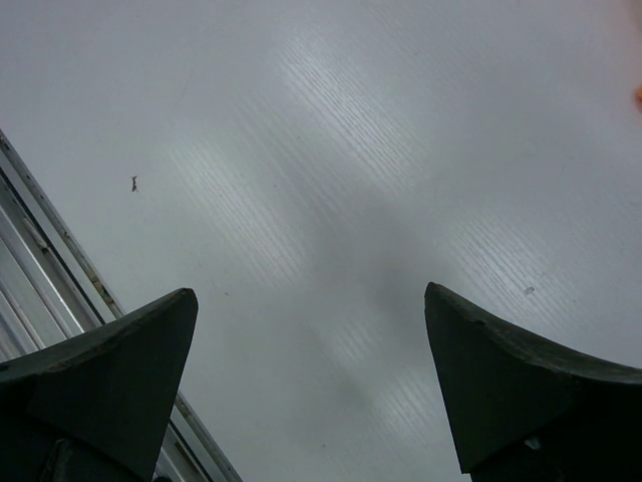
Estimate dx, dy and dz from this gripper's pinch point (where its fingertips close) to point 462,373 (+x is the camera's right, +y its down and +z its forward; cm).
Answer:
(4.3, 1.6, -4.1)

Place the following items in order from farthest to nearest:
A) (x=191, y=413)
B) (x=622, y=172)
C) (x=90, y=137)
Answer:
(x=90, y=137)
(x=191, y=413)
(x=622, y=172)

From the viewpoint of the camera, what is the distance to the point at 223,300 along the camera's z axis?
0.288 m

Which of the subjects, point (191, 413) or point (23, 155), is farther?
point (23, 155)

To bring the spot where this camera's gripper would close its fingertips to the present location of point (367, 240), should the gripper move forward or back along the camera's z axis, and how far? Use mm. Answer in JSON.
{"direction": "forward", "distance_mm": 114}

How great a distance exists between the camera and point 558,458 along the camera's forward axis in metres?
0.067

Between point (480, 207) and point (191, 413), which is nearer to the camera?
point (480, 207)

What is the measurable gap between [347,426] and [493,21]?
0.277 meters

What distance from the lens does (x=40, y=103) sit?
33.2 centimetres

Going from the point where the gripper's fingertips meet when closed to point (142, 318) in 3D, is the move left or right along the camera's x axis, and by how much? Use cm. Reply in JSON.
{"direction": "left", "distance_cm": 4.4}

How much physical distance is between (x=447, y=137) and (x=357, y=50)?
3.35 inches

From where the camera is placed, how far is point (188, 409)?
0.295m

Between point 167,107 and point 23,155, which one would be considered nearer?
point 167,107

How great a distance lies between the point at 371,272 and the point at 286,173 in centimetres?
9.1

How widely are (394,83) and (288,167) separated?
0.090m

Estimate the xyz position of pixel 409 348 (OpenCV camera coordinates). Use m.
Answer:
(0.056, 0.068, 0.255)

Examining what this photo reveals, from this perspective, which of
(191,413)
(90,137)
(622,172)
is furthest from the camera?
(90,137)

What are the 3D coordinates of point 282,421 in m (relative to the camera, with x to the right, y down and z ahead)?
(-0.029, 0.124, 0.276)

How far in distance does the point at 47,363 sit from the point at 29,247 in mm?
321

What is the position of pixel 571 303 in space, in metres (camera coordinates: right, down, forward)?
(0.147, 0.035, 0.233)

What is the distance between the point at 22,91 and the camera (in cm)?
33.7

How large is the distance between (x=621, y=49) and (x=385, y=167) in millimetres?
150

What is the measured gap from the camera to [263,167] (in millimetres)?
282

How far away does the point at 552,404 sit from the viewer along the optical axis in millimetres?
66

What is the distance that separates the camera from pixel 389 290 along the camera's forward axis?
25.9 cm

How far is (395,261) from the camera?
0.847 ft

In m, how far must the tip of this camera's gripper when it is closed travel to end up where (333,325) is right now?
0.125
